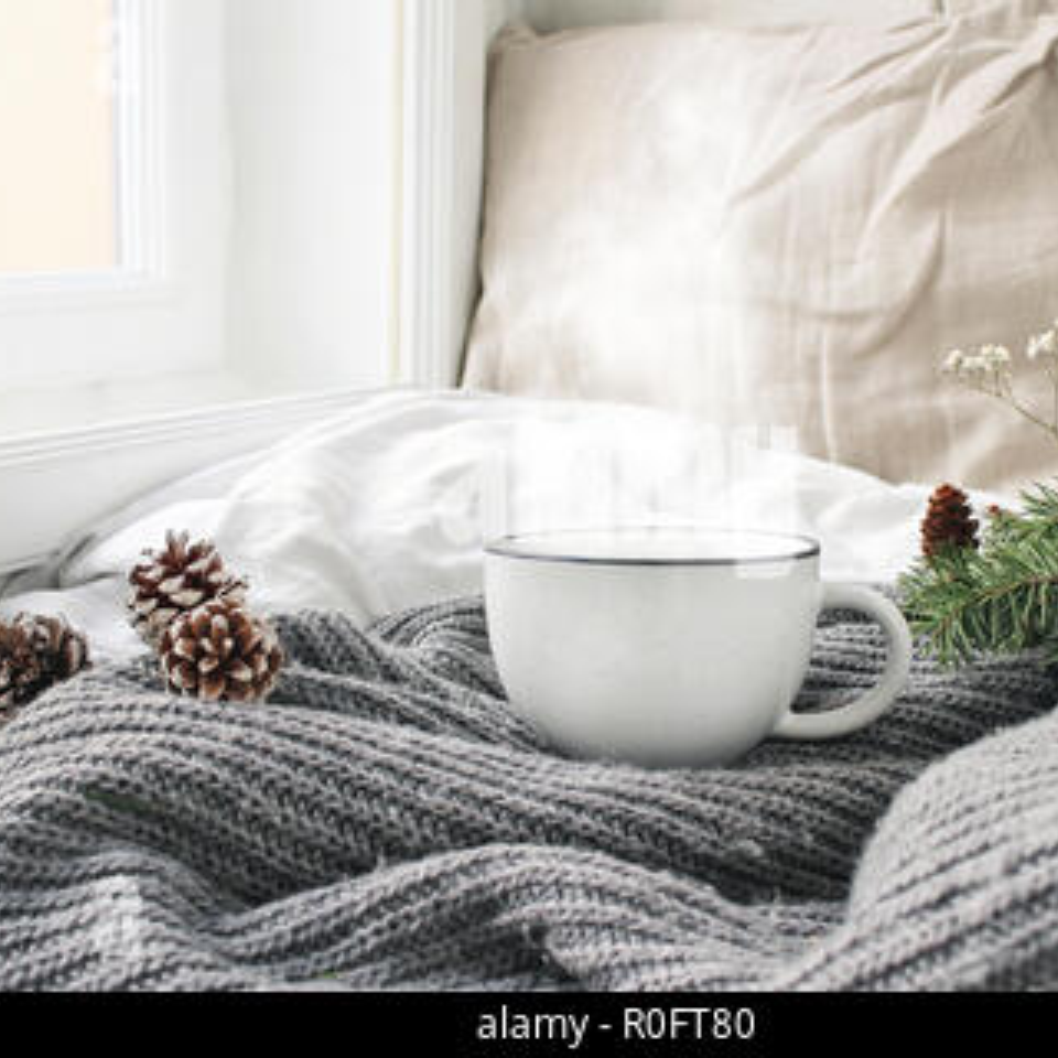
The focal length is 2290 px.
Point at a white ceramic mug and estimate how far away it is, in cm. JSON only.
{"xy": [672, 639], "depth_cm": 70.9}
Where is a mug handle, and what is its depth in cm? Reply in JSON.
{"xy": [884, 682], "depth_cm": 76.0}
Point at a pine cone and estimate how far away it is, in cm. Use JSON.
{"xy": [18, 662], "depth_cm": 79.2}
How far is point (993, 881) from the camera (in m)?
0.581
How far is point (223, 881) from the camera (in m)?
0.674
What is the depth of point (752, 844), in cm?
68.7
